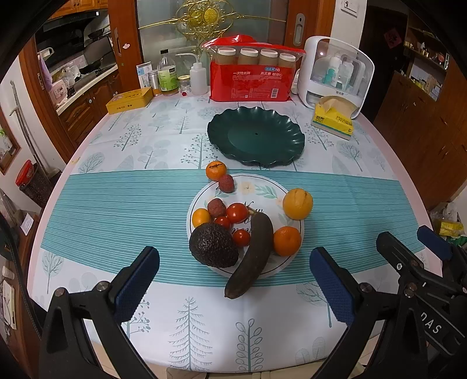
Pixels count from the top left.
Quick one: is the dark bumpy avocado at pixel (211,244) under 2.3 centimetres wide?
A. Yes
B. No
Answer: B.
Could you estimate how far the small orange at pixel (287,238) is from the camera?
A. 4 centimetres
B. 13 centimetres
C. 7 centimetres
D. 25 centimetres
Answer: D.
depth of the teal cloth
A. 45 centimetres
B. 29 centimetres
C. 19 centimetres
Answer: B.
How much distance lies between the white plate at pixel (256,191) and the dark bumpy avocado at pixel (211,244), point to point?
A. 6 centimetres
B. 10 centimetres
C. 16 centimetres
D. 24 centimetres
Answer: C.
